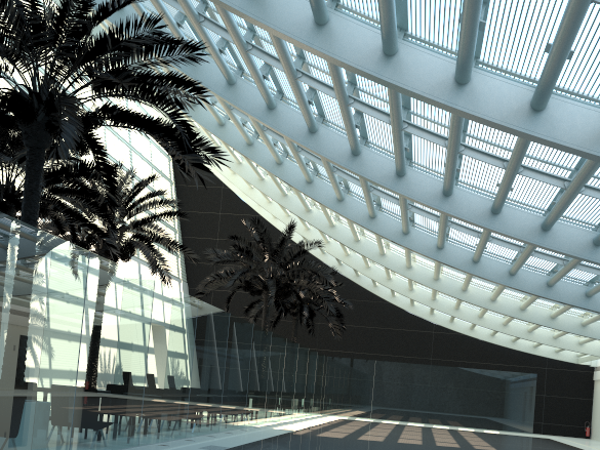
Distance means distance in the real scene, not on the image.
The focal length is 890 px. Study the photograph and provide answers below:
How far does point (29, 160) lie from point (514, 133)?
640 cm

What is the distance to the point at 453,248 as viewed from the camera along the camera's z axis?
2293cm

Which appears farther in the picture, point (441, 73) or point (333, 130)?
point (333, 130)

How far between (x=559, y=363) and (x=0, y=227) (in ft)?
115

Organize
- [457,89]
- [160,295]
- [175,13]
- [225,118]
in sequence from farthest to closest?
[225,118] > [175,13] > [160,295] > [457,89]

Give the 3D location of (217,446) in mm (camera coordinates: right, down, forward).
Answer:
(-1472, 3970, 15689)

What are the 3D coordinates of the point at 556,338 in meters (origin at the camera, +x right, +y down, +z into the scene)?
(9.73, 4.34, 33.90)

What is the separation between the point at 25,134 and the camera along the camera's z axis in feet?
40.3

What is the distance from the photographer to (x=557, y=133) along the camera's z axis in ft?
35.7

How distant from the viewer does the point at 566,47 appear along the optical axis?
9.06m

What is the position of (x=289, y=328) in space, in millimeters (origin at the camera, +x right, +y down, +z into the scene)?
(-484, 4902, 41993)

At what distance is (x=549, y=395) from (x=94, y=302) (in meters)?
32.1

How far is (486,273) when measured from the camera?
22703mm

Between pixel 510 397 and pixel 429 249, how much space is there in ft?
59.8

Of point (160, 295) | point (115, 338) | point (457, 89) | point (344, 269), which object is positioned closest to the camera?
point (457, 89)

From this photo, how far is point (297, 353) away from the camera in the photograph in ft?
101

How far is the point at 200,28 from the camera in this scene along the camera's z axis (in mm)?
15400

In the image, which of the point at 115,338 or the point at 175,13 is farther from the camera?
the point at 175,13

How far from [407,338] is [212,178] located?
12.2 meters

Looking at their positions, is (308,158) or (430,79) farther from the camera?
(308,158)

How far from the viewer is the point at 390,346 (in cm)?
4121

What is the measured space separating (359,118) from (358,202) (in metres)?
7.57

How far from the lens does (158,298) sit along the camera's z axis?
14387 millimetres
